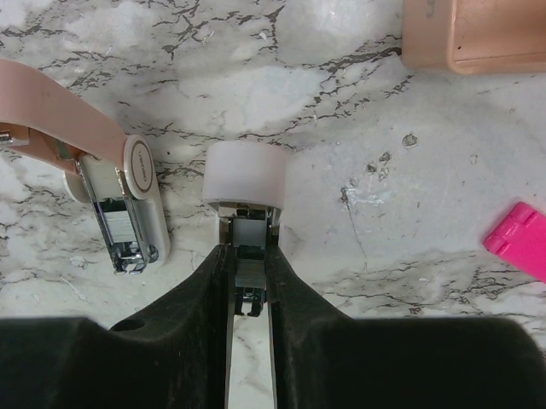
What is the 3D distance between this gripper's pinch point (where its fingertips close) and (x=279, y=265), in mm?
32

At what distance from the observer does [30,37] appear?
0.468 feet

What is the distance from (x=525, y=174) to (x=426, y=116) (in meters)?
0.052

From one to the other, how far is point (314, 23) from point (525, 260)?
0.449 feet

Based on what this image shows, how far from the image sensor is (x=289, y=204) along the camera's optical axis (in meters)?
0.166

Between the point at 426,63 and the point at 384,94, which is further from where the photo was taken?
the point at 384,94

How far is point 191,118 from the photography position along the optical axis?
0.153 metres

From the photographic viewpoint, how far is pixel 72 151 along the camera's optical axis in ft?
0.425

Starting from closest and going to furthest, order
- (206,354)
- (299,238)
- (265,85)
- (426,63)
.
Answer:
1. (206,354)
2. (426,63)
3. (265,85)
4. (299,238)

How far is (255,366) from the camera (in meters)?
0.202

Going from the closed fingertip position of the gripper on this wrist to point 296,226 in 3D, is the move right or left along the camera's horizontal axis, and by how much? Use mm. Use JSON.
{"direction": "right", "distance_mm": 20}

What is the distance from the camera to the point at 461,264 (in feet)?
0.576

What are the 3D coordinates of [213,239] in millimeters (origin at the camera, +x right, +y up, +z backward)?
(-28, -17, -174)

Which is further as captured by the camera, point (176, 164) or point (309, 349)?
point (176, 164)

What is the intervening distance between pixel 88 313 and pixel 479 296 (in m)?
0.199

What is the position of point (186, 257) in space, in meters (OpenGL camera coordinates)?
(-0.042, -0.026, -0.177)

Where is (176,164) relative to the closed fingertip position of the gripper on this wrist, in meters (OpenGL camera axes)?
(-0.033, 0.037, -0.012)

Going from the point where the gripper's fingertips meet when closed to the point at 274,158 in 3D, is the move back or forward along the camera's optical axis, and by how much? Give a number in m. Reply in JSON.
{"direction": "back", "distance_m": 0.052}

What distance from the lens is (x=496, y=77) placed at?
0.476 feet

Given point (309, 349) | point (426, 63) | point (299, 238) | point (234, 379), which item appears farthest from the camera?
point (234, 379)

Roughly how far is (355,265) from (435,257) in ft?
0.122

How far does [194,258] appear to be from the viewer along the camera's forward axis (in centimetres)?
17.8

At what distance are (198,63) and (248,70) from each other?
20 mm

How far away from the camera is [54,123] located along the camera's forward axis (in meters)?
0.096

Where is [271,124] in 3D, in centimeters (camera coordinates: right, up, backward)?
(-0.1, 3.3, -15.3)

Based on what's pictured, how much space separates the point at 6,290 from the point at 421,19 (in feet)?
0.738

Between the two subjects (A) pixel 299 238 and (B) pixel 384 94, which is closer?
(B) pixel 384 94
